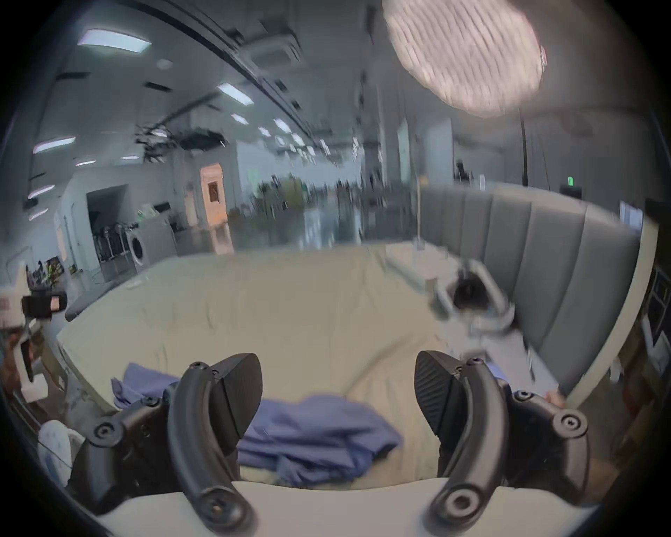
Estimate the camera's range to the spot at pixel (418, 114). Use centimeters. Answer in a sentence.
That's 453.7 centimeters.

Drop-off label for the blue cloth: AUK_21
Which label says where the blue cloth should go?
AUK_21

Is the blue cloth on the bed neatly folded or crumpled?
The blue cloth is crumpled.

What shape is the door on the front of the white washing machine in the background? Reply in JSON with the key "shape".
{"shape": "round"}

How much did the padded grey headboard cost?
The photo doesn't show its price, so I can't tell.

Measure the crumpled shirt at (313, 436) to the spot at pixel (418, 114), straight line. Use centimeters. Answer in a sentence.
It comes to 707.6 centimeters.

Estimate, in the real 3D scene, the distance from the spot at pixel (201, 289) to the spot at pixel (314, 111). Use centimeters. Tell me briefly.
Around 773.7 centimeters, point to point.

